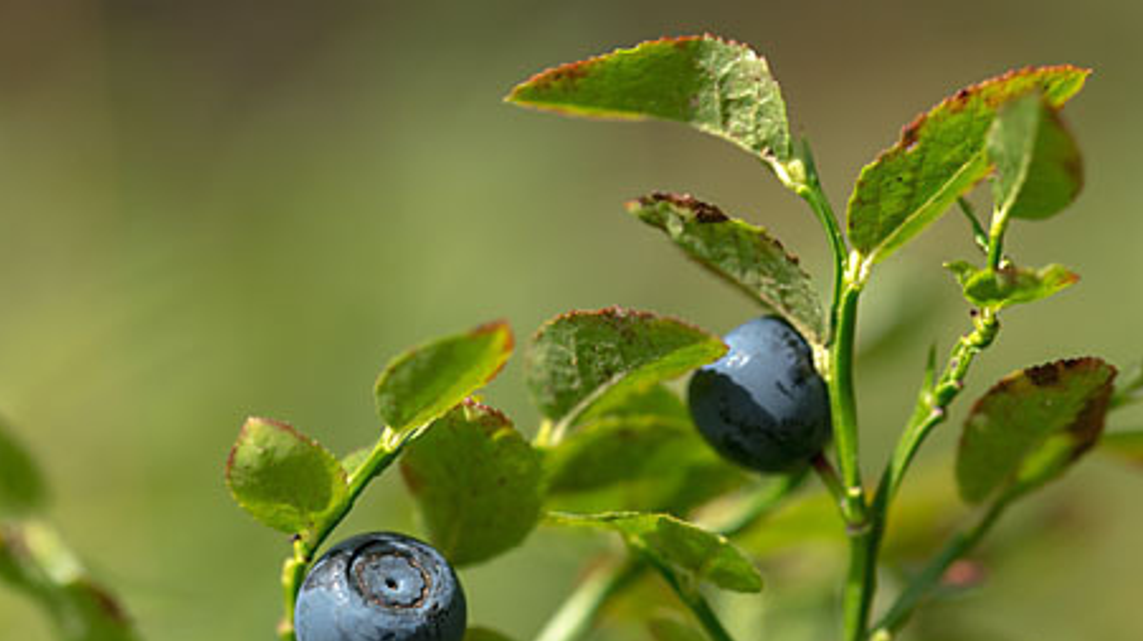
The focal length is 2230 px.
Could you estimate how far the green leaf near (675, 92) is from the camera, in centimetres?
approximately 10.9 centimetres
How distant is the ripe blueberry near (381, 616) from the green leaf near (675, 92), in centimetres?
approximately 3.0 centimetres
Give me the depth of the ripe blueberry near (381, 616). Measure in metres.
approximately 0.102 metres
